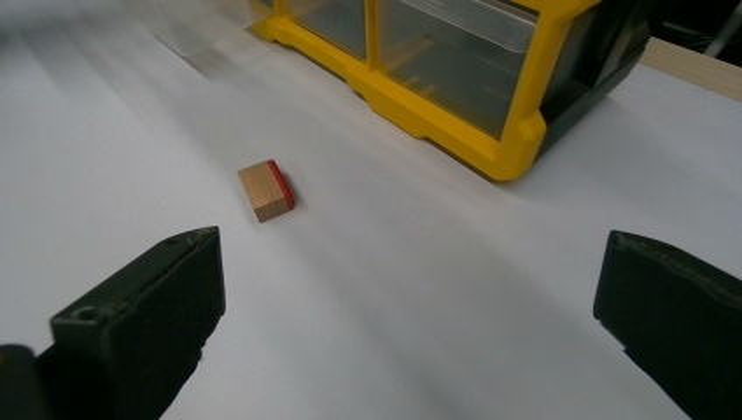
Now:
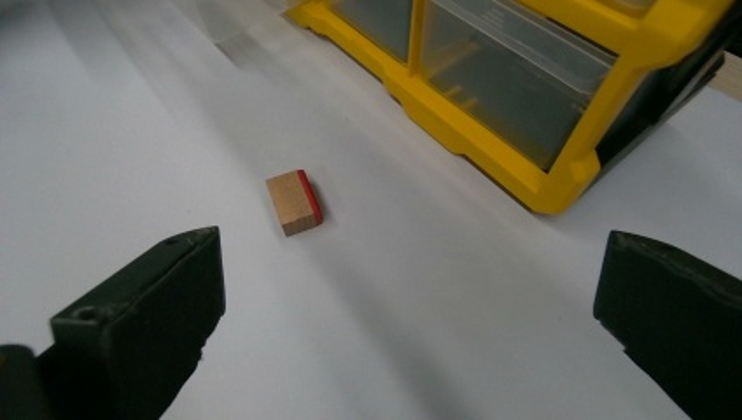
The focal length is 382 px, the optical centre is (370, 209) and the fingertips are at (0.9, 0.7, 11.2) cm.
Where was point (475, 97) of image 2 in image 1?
[432, 84]
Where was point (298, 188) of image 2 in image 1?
[269, 176]
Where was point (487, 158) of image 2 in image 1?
[447, 136]
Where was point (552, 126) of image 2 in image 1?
[499, 98]
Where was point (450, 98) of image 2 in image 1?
[410, 87]
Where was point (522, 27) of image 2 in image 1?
[459, 3]
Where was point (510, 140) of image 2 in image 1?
[465, 117]
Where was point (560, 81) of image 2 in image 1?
[497, 45]
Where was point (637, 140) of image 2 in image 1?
[581, 106]
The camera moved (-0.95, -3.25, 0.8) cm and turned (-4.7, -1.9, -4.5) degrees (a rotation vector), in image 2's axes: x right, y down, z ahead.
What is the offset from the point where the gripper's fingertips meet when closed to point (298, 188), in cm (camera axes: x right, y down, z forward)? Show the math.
Same point in image 1: (269, 176)
Lens distortion: small
Corrected for the turn = (269, 176) rotated by (4.7, 1.9, 4.5) degrees = (286, 137)
Disparity in y = 137 - 188 = -51 px
Pixels from centre = 137 - 209 = -72 px
Depth = (focal length · move down - pixels from centre · move ahead) / disparity = (382 · (-3.25) - (-72) · 0.8) / (-51) = (-1241.5 - (-57.6)) / (-51) = -1183.9 / (-51) = 23.2 cm
Right of the camera = (x - centre x) · depth / focal length = (298 - 370) · 23.2 / 382 = -4.4 cm
Down from the camera = (y - centre y) · depth / focal length = (188 - 209) · 23.2 / 382 = -1.3 cm
From the fingertips = (right, down, depth) - fingertips = (-4.4, -1.3, 23.2) - (0.9, 0.7, 11.2) = (-5.3, -2.0, 12.0) cm
Between the fingers? no
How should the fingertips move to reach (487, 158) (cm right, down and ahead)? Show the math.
Same point in image 1: (447, 136)
Lens distortion: small
Corrected for the turn = (447, 136) rotated by (4.7, 1.9, 4.5) degrees = (469, 109)
Disparity in y = 109 - 158 = -49 px
Pixels from centre = 109 - 209 = -100 px
Depth = (focal length · move down - pixels from centre · move ahead) / disparity = (382 · (-3.25) - (-100) · 0.8) / (-49) = (-1241.5 - (-80)) / (-49) = -1161.5 / (-49) = 23.7 cm
Right of the camera = (x - centre x) · depth / focal length = (487 - 370) · 23.7 / 382 = 7.3 cm
Down from the camera = (y - centre y) · depth / focal length = (158 - 209) · 23.7 / 382 = -3.2 cm
From the fingertips = (right, down, depth) - fingertips = (7.3, -3.2, 23.7) - (0.9, 0.7, 11.2) = (6.4, -3.9, 12.5) cm
Between the fingers? no
